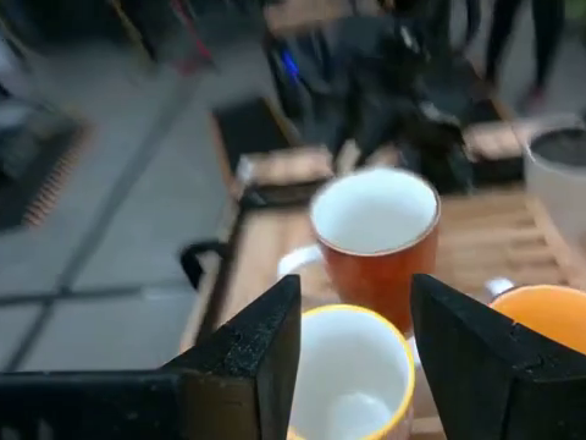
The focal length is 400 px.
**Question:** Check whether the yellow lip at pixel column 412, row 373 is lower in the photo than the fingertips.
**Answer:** yes

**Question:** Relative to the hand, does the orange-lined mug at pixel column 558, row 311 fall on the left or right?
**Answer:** right

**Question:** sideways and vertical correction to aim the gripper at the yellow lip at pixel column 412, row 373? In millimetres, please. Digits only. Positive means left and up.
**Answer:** -39, -91

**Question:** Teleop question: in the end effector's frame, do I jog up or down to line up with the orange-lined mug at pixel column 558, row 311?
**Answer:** down

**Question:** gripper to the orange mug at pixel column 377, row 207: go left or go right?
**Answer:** right

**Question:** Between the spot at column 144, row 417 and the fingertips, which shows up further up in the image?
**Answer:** the fingertips

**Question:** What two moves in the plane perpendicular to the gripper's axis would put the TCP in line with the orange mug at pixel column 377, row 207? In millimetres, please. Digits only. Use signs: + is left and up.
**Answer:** -35, -40

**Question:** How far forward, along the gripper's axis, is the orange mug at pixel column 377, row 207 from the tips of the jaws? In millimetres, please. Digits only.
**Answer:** 206

